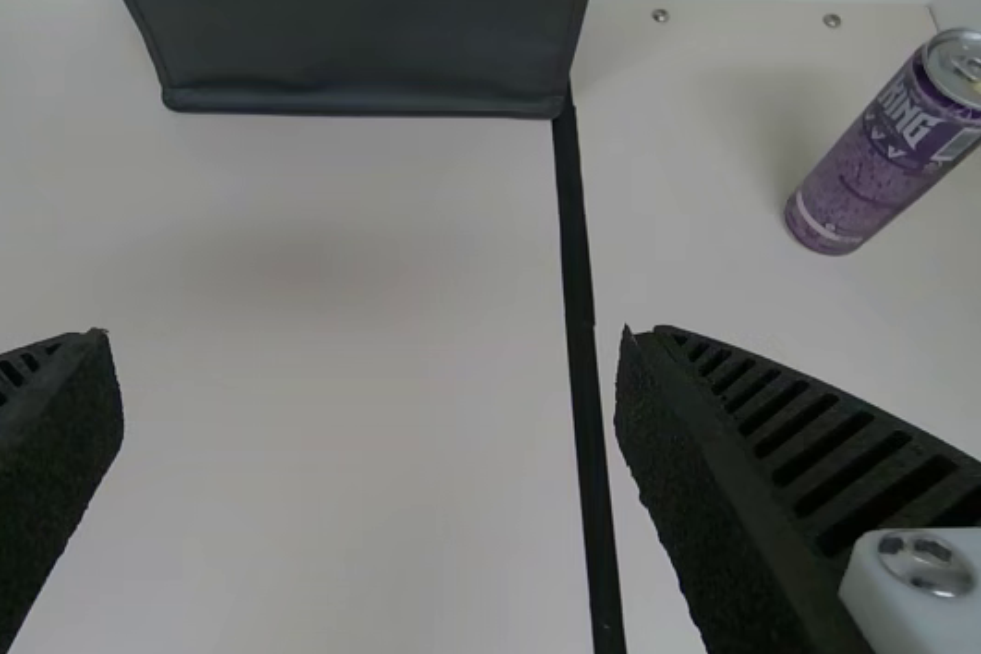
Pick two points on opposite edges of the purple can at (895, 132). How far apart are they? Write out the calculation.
Actual size ≈ 5.7 cm
Opposite edges: (870, 104), (938, 180)
Size in pixels = √((938 − 870)² + (180 − 104)²) = 102 px
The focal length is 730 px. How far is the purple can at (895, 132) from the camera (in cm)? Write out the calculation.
Distance = focal length × actual size ÷ size in pixels = 730 × 5.7 ÷ 102 = 40.8 cm
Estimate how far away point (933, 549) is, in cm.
6.3
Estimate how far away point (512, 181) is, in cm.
51.5
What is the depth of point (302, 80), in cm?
51.8
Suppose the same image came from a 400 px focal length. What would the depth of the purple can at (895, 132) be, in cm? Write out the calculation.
Distance = focal length × actual size ÷ size in pixels = 400 × 5.7 ÷ 102 = 22.4 cm
